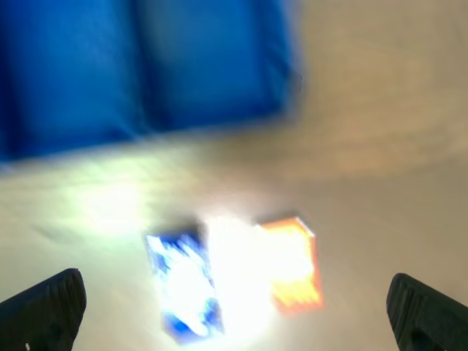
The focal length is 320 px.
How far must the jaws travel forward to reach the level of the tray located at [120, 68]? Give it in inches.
7.2 inches
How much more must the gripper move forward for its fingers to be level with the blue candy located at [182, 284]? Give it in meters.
0.107 meters
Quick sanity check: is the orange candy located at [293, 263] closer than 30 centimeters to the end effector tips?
yep
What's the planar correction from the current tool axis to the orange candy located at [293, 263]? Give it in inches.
1.8 inches right, 4.3 inches down
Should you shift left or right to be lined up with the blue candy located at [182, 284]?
left
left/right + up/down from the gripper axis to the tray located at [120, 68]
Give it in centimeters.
9.7 centimeters left, 4.0 centimeters up
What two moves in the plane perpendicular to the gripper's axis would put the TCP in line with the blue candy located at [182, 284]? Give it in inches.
1.7 inches left, 4.3 inches down
